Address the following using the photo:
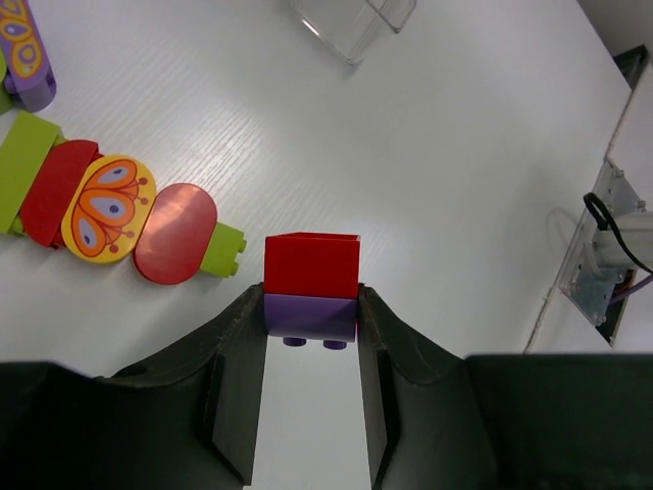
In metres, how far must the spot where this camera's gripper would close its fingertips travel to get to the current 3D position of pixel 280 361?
0.164

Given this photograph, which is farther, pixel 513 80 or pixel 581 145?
pixel 581 145

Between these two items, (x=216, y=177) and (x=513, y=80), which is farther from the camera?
(x=513, y=80)

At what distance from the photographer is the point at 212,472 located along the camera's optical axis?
0.256ft

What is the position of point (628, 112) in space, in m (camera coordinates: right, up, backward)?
(0.409, 0.182, -0.544)

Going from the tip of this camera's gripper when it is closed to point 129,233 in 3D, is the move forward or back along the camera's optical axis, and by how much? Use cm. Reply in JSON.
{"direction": "forward", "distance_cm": 7.8}

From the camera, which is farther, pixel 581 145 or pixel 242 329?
pixel 581 145

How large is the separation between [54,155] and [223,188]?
0.102 metres

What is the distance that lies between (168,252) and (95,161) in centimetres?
6.4

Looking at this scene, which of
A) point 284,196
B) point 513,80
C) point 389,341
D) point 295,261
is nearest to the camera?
point 389,341

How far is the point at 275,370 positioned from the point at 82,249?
0.152 meters

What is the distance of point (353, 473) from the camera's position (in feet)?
1.038

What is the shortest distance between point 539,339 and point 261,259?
319 millimetres

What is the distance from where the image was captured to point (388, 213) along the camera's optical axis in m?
0.349

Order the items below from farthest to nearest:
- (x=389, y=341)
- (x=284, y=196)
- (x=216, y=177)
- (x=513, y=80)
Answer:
(x=513, y=80) > (x=284, y=196) > (x=216, y=177) > (x=389, y=341)

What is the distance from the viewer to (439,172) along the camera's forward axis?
1.248 ft

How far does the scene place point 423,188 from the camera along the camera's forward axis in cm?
37.0

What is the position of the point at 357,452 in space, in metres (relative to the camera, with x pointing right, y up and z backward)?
(0.022, -0.167, -0.319)

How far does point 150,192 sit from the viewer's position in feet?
0.769

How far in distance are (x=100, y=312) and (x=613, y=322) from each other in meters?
0.560

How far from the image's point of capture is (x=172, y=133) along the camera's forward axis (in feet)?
0.891

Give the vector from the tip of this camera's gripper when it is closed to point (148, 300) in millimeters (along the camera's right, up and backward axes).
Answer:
(-111, -17, -108)

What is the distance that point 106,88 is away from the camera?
255 mm

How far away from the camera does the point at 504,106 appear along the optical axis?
0.432 meters

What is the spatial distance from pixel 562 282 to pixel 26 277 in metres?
0.495

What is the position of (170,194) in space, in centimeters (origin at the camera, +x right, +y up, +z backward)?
(-9.6, 3.1, -24.0)

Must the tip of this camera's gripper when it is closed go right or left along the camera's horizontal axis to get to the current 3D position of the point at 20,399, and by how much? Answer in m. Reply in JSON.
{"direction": "left", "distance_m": 0.020}
